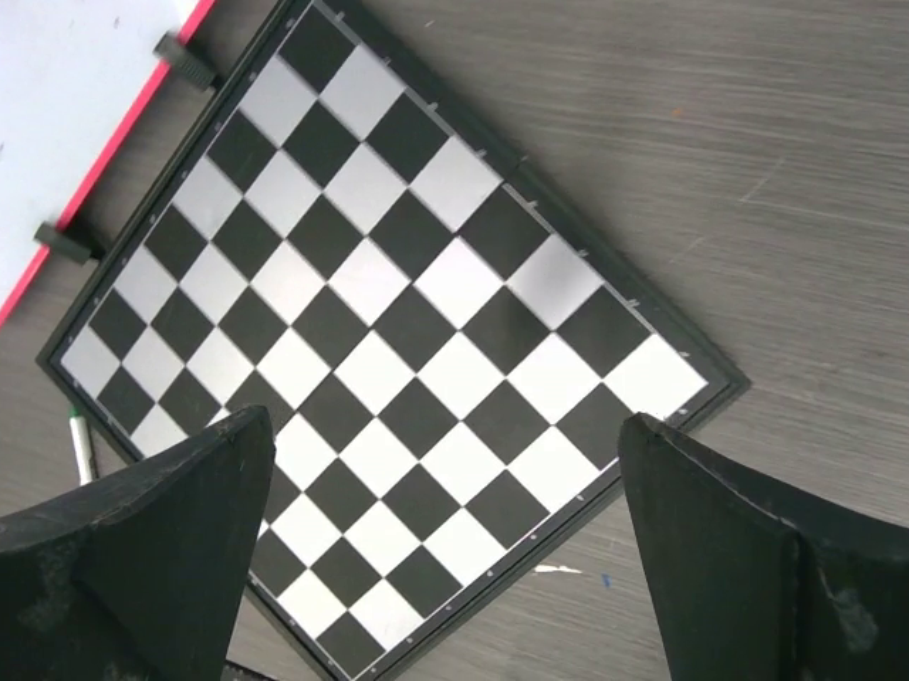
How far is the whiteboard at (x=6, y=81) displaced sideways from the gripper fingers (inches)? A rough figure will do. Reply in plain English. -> Something like 9 inches to the left.
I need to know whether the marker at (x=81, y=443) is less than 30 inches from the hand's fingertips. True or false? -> True
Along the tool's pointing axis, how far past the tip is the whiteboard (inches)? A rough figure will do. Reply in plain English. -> Estimated 9 inches.
